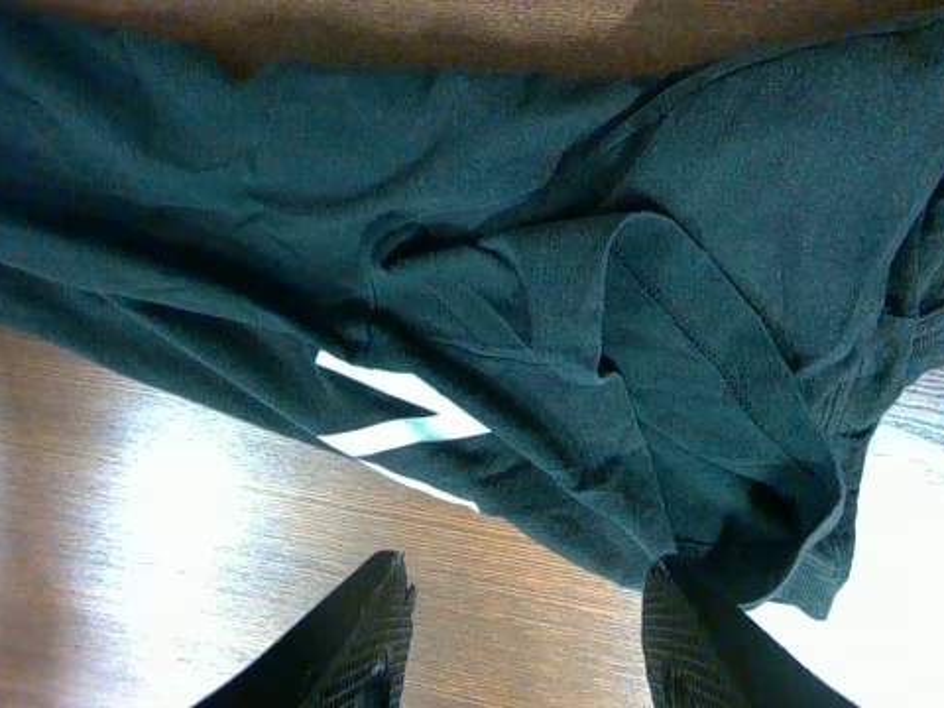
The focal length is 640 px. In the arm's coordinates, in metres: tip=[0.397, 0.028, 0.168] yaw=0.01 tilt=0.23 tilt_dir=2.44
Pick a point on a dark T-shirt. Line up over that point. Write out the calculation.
Dark T-shirt: pixel (581, 294)
Where the gripper would land: (590, 358)
Offset right in the picture ≈ -0.004 m
Offset up in the picture ≈ 0.022 m
Picture right, in the arm's axes = (cos(yaw), sin(yaw)) = (cos(0.01), sin(0.01)) = (1.000, 0.010)
Picture up, in the arm's axes = (-sin(yaw), cos(yaw)) = (-0.010, 1.000)
Move = offset right · picture right + offset up · picture up = -0.004 · (1.000, 0.010) + 0.022 · (-0.010, 1.000) = (-0.004, 0.022) m
New position = tip + move = (0.397, 0.028) + (-0.004, 0.022) = (0.393, 0.050) m
Length of the move = √((-0.004)² + 0.022²) = 0.022 m
Lined up before moving (within 0.02 m)? 0.022 ≥ 0.02, so no
